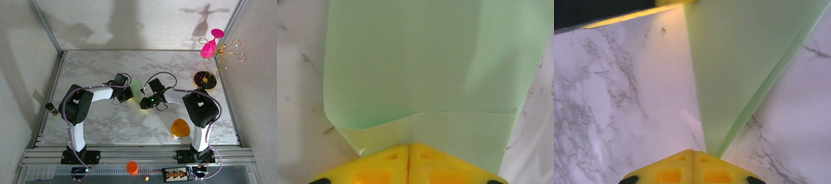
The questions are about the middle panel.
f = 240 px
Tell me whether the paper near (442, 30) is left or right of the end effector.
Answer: right
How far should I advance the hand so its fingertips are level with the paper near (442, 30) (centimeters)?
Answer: 1.4 cm
